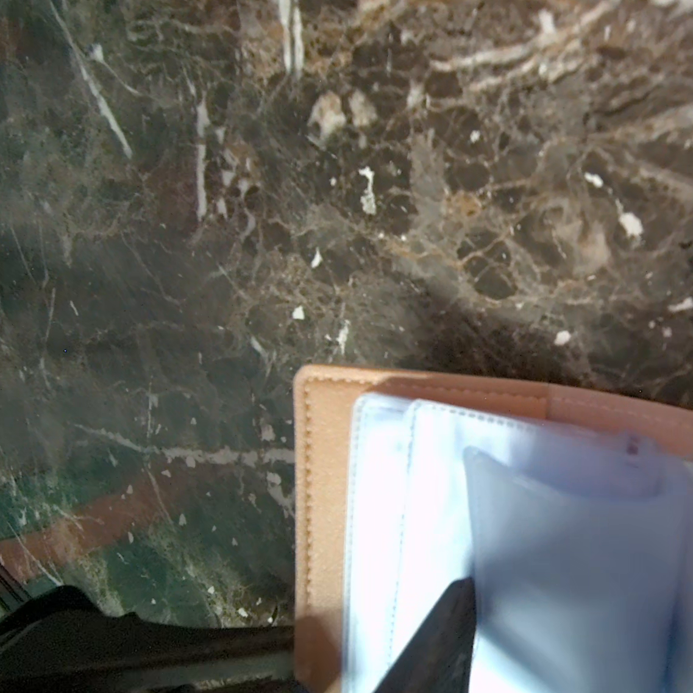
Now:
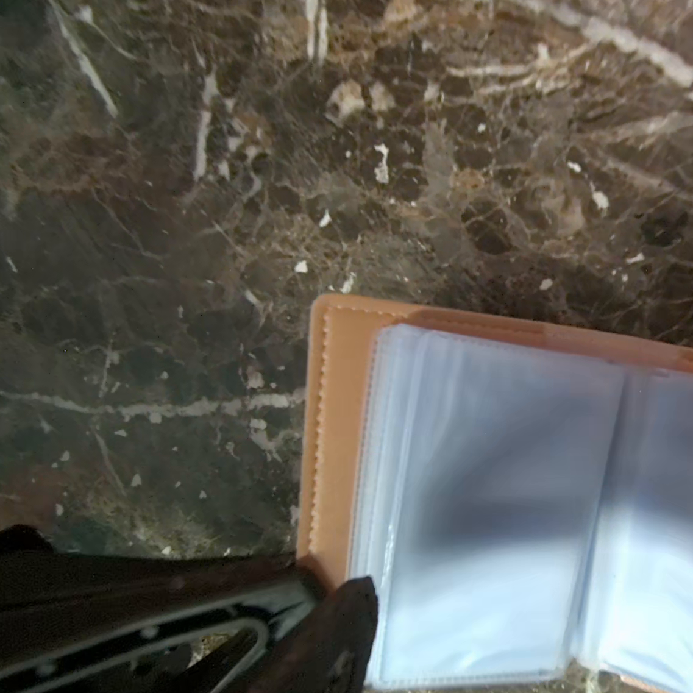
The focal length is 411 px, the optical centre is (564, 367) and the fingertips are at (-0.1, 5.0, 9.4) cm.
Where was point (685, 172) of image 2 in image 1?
out of view
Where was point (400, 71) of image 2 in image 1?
[379, 73]
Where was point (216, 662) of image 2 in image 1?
out of view
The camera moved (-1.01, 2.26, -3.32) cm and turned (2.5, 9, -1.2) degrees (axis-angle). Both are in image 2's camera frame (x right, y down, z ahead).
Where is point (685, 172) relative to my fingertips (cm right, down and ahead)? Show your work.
In image 1: out of view, so can't triangulate
Depth ≈ 11.7 cm
Right of the camera ≈ 3.4 cm
Down from the camera ≈ -5.2 cm
From the fingertips = (right, down, depth) − fingertips = (3.4, -5.2, 11.7) − (-0.1, 5.0, 9.4) = (3.5, -10.2, 2.3) cm
Between the fingers? no
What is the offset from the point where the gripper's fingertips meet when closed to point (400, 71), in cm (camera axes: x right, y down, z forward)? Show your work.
In image 1: (379, 73)
Lens distortion: small
With the camera's turn undone = (379, 73) rotated by (-2.5, -9, 1.2) degrees = (309, 71)
Disparity in x = 309 − 400 = -91 px
Pixels from centre = 309 − 564 = -255 px
Depth = (focal length × move right − pixels from centre × move ahead) / disparity = (411 × (-1.01) − (-255) × (-3.32)) / (-91) = (-415.11 − 846.6) / (-91) = -1261.71 / (-91) = 13.9 cm
Right of the camera ≈ -5.6 cm
Down from the camera ≈ -9.5 cm
From the fingertips = (right, down, depth) − fingertips = (-5.6, -9.5, 13.9) − (-0.1, 5.0, 9.4) = (-5.5, -14.5, 4.5) cm
Between the fingers? no
